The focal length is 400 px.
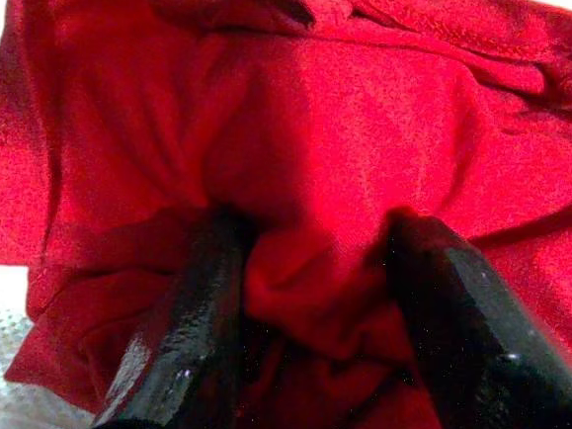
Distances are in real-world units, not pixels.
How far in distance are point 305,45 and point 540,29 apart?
6.9 centimetres

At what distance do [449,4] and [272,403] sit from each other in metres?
0.106

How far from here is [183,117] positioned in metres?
0.094

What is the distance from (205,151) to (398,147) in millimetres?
43

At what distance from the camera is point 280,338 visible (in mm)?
92

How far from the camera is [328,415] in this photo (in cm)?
8.8

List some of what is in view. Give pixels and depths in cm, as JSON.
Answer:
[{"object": "red garment", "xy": [301, 172], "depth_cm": 7.8}]

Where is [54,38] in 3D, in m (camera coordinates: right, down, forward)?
(-0.058, -0.044, 0.100)

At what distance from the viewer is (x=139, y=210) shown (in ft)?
0.334

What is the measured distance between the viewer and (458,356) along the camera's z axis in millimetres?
62

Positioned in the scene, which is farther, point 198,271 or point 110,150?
point 110,150

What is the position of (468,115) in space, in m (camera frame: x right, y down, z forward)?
(0.047, -0.025, 0.101)

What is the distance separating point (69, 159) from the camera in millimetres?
100

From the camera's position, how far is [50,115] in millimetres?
99

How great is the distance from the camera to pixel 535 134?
4.25 inches

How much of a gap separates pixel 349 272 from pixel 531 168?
0.062 m

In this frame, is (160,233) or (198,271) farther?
(160,233)
